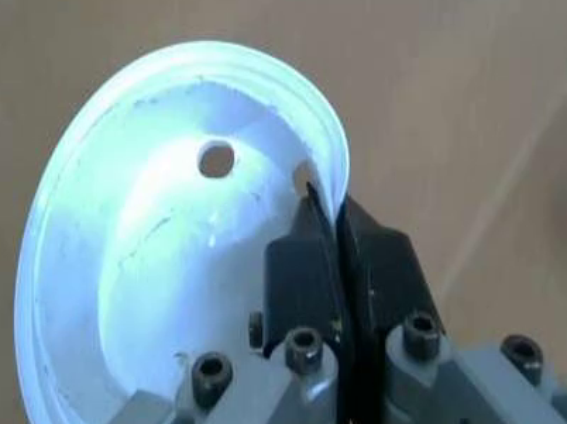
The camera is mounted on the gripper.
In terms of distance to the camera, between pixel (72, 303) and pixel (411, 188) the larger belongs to pixel (411, 188).
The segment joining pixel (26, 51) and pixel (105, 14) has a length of 4 cm.
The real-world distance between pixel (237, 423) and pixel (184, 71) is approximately 11 cm.
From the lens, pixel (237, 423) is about 7 cm away.
